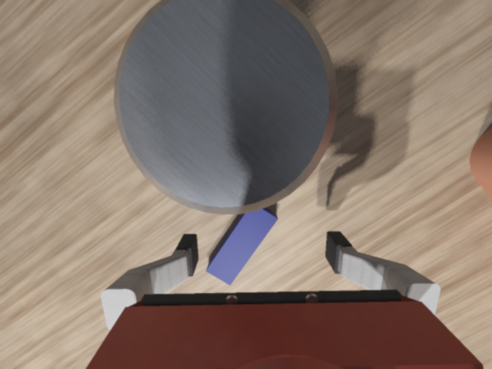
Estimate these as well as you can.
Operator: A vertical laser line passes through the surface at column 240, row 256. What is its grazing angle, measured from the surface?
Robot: 90°
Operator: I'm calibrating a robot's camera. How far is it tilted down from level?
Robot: 78°
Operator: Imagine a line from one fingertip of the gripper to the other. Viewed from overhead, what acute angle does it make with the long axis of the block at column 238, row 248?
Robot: 56°
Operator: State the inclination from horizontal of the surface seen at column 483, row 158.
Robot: 90°
